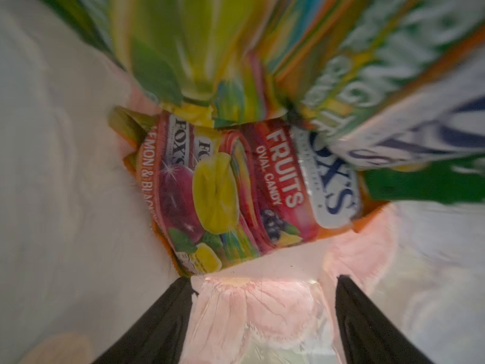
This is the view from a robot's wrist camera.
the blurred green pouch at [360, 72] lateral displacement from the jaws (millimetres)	26 to the right
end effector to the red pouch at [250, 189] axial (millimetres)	40
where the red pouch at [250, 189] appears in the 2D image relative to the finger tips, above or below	above
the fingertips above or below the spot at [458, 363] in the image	above
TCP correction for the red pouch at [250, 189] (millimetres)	5 to the left, 27 up
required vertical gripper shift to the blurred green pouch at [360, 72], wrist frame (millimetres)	86 up
